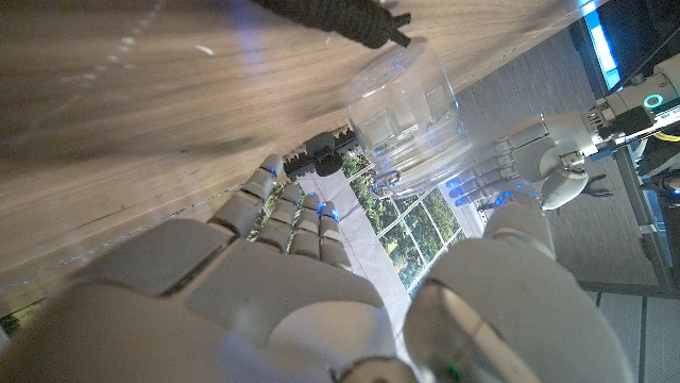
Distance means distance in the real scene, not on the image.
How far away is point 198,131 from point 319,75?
0.238 feet

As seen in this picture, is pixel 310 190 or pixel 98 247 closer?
pixel 98 247

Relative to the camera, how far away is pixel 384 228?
792mm

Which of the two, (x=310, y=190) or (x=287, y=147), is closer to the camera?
(x=287, y=147)

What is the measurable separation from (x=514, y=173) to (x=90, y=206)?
1.621 ft

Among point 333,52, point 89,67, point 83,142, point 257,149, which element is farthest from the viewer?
point 257,149

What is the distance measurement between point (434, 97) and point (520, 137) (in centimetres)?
28.0

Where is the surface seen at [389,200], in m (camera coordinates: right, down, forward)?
(0.157, 0.002, 0.825)

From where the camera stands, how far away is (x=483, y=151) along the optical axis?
1.310 ft

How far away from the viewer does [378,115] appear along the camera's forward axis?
0.563 feet

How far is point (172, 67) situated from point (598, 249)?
2439 millimetres

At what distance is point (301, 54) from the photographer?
0.357ft

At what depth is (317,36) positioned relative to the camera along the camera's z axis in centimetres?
10.3

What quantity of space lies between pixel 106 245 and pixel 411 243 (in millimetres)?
766

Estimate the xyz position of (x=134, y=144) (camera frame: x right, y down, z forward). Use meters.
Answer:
(-0.095, -0.023, 0.108)

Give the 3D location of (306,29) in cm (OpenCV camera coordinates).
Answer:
(-1.5, -6.2, 9.4)

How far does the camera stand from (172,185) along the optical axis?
0.619 feet

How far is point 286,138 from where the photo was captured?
0.233 m

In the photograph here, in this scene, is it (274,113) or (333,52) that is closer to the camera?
(333,52)

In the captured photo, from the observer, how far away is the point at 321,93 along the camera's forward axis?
0.166 metres

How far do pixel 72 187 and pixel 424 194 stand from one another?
917mm

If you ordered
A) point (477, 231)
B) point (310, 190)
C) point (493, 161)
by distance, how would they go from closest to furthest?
1. point (493, 161)
2. point (310, 190)
3. point (477, 231)

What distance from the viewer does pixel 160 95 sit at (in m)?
0.087
